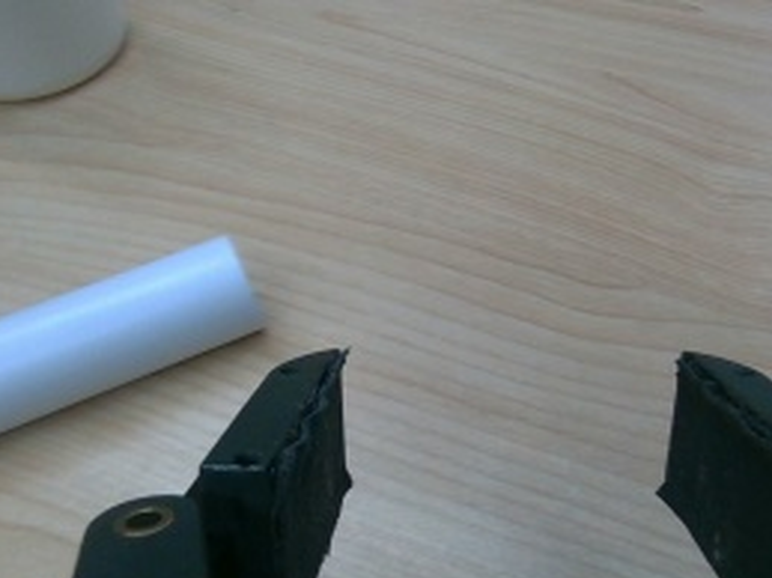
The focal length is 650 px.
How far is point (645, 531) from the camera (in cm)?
14.5
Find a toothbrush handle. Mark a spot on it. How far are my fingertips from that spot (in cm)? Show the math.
Where the fingertips would meet: pixel (503, 394), depth ≈ 11.2 cm
Toothbrush handle: pixel (31, 359), depth ≈ 14.9 cm
Forward = object depth − fingertip depth = 14.9 − 11.2 = 3.7 cm
Right of the fingertips ≈ -10.6 cm
Down from the fingertips ≈ -0.6 cm
Total distance = √(forward² + right² + down²) = √(3.7² + (-10.6)² + (-0.6)²) = 11.2 cm
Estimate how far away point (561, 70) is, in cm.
23.7
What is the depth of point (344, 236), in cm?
19.3
